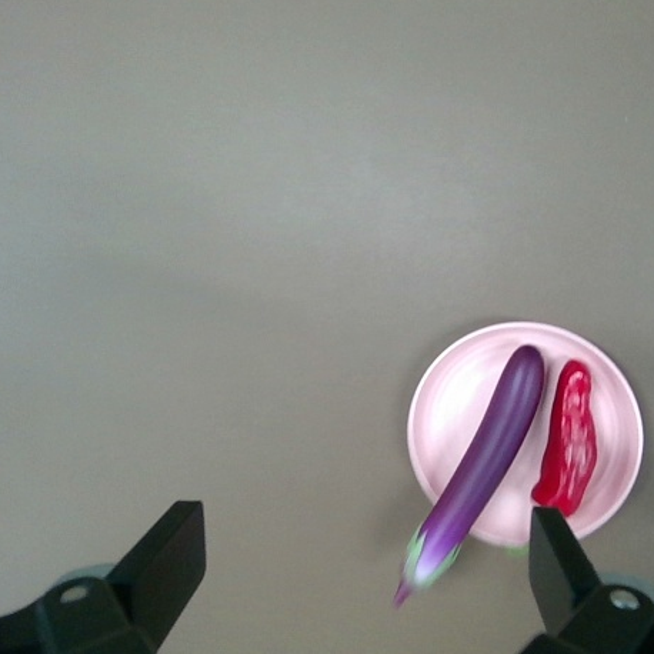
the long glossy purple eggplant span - 23.0 centimetres
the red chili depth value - 45.1 centimetres
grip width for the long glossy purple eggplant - 3.3 centimetres
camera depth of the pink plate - 50.2 centimetres
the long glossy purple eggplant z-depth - 44.5 centimetres
